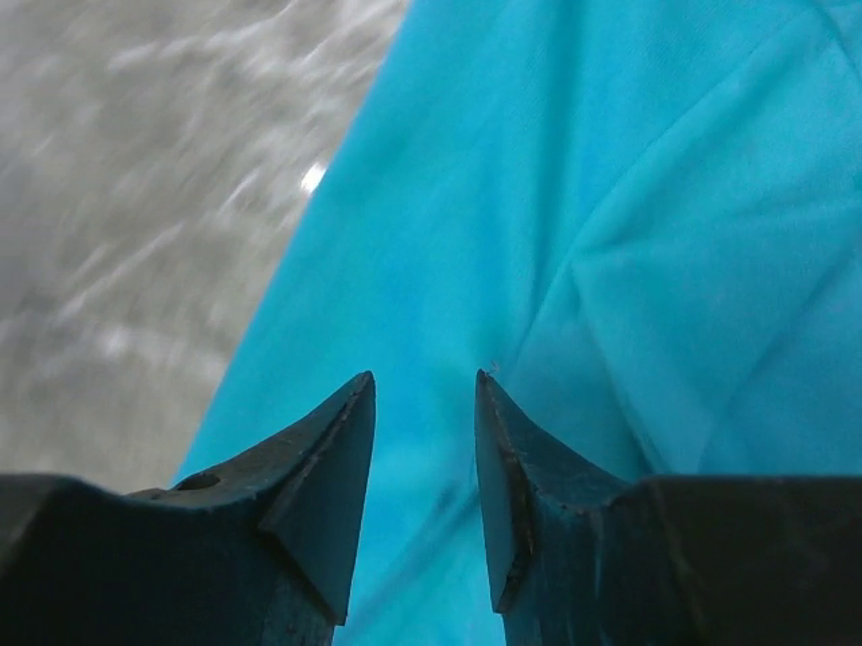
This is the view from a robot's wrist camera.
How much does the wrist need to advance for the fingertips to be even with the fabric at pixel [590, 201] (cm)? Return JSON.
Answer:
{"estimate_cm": 5.4}
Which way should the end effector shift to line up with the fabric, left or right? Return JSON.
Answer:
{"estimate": "right"}
